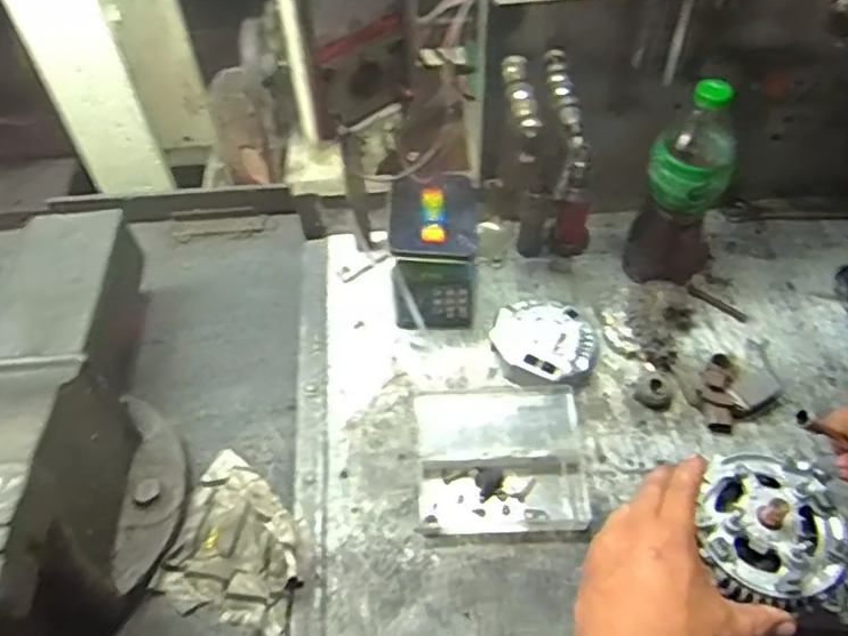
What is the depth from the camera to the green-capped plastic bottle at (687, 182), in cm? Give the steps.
Edges: (712, 78), (660, 280)
True span across the line of sight: about 22.3 cm
Apparent span = sqrt((712 - 660)^2 + (280 - 78)^2) = 209 px
Focal length: about 730 px
Distance from the camera = focal length * true span / apparent span = 730 * 22.3 / 209 = 77.9 cm
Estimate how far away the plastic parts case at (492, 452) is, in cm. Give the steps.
Edges: (418, 461), (585, 461)
True span across the line of sight: about 16.7 cm
Apparent span = 585 - 418 = 167 px
Distance from the camera = focal length * true span / apparent span = 730 * 16.7 / 167 = 73.0 cm
